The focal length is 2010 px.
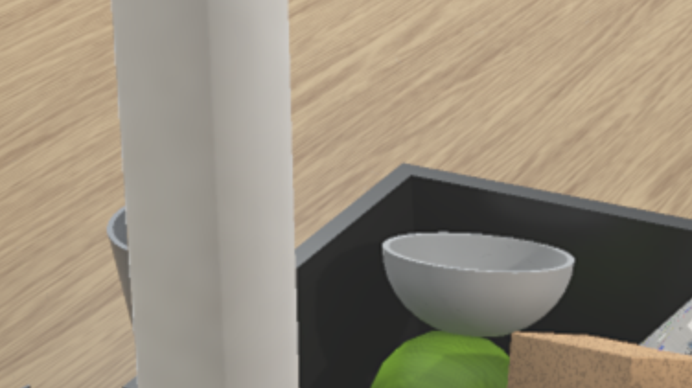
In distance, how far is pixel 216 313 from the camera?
66.9 centimetres

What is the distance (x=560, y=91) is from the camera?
1497mm

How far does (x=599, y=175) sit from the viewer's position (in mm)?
1362

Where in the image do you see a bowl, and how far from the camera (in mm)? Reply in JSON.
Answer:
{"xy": [475, 291], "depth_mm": 981}

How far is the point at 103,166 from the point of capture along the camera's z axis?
55.99 inches

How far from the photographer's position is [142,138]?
0.647m

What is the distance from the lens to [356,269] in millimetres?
1066

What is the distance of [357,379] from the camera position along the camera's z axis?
3.577 ft
